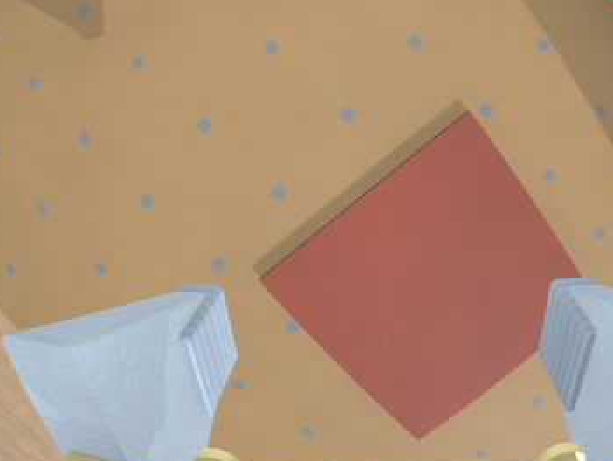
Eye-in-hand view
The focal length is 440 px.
lens-to-tile at pixel x=428, y=280 distance:
15 centimeters.
depth of the spot at x=402, y=198:
15 centimeters.
spatial distance the spot at x=93, y=137 to the tile at pixel x=428, y=280:
14 centimeters.
the spot at x=93, y=137 camera depth:
15 centimeters.
estimated depth of the spot at x=303, y=58:
14 centimeters.
depth reading for the spot at x=315, y=226:
16 centimeters.
